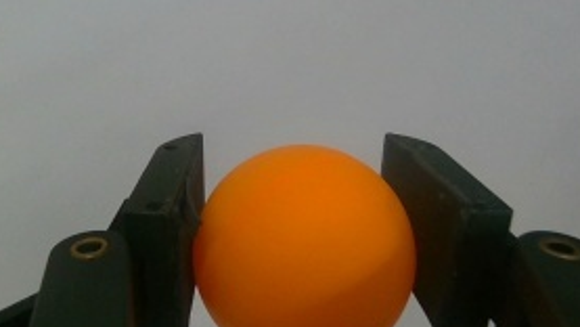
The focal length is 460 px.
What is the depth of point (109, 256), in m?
0.070
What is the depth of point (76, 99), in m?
0.234
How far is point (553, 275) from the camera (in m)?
0.064
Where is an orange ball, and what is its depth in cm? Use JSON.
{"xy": [306, 258], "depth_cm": 7.5}
